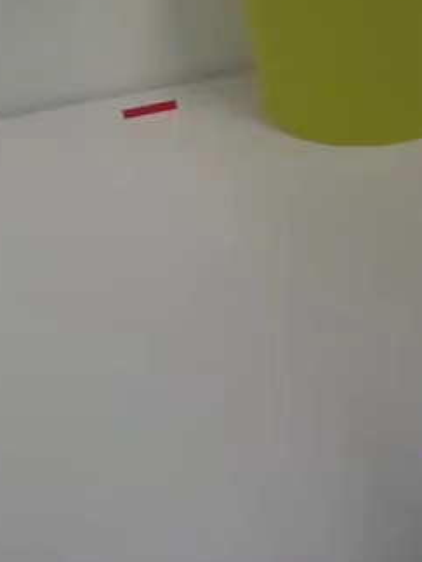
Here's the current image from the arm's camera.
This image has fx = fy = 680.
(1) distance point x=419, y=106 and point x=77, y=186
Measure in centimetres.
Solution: The distance separating point x=419, y=106 and point x=77, y=186 is roughly 24.4 centimetres.
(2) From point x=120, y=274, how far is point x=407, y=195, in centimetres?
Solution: Taking depth into account, point x=120, y=274 and point x=407, y=195 are 18.3 centimetres apart.
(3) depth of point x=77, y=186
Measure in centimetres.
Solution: Measured from the camera, point x=77, y=186 is 48.4 centimetres away.
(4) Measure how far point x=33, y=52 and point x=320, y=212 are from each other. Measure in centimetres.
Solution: Point x=320, y=212 lies at a distance from point x=33, y=52 of about 30.3 centimetres.
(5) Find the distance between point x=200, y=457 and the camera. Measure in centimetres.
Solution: From where the picture was taken, point x=200, y=457 is about 29.2 centimetres away.
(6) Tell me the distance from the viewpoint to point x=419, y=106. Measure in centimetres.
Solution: In this image, the depth of point x=419, y=106 is roughly 45.9 centimetres.
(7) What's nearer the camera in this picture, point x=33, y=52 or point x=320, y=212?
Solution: Looking at point x=33, y=52 and point x=320, y=212, the camera sits closer to point x=320, y=212.
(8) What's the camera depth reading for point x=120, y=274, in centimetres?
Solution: The depth of point x=120, y=274 is 39.6 centimetres.
